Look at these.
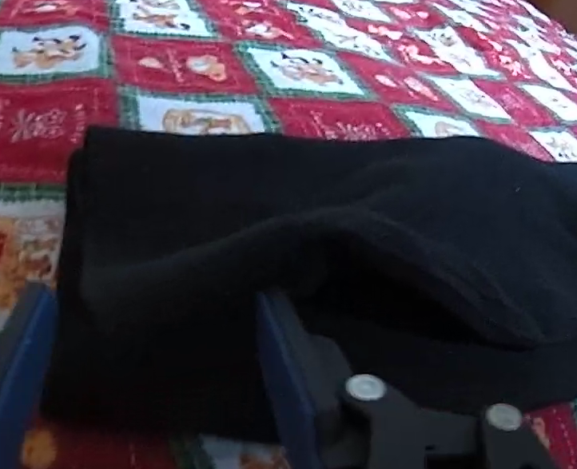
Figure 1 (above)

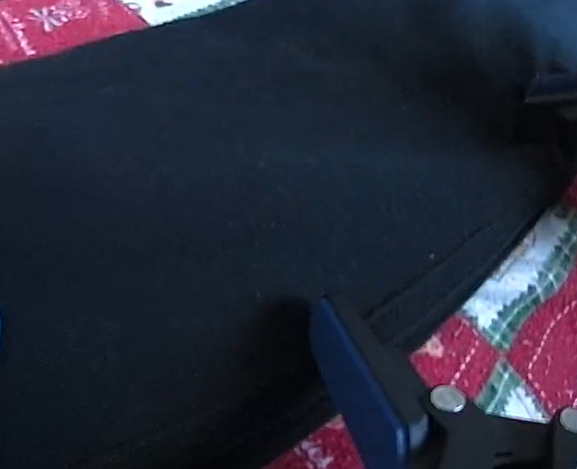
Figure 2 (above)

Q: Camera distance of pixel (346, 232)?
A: The distance from the camera to pixel (346, 232) is 0.137 metres.
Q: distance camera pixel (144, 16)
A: In this image, the depth of pixel (144, 16) is roughly 0.209 metres.
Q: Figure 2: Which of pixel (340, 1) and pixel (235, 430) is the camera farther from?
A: Ranking pixel (340, 1) and pixel (235, 430) by depth, the farther comes out as pixel (340, 1).
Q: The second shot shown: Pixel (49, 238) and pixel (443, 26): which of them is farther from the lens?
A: Of the two, pixel (49, 238) and pixel (443, 26), the farther is pixel (443, 26).
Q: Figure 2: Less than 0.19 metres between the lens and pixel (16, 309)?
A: Yes
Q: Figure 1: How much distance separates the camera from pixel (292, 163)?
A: In camera coordinates, pixel (292, 163) has a depth of 0.215 metres.
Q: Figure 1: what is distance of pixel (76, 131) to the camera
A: The camera is separated from pixel (76, 131) by 0.226 metres.
